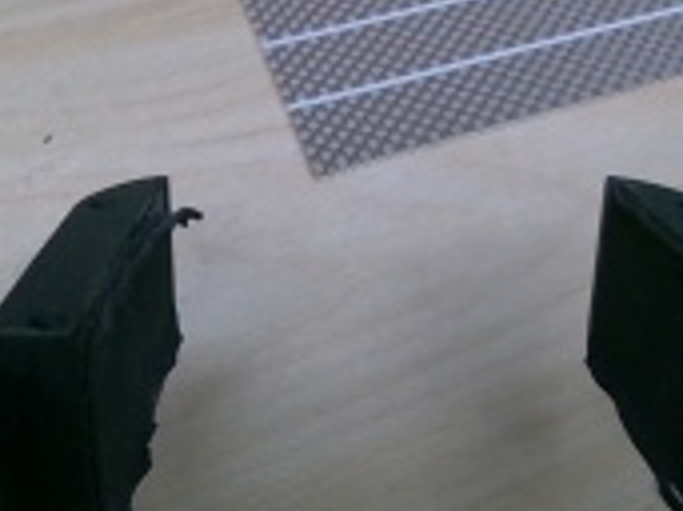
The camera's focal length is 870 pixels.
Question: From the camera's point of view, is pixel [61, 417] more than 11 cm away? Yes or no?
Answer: No

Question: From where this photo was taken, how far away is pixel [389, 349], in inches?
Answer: Approximately 5 in

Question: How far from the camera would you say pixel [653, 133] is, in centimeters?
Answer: Approximately 13 cm

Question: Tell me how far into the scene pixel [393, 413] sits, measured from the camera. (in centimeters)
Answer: Approximately 11 cm

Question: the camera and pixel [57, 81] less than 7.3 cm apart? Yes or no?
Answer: No

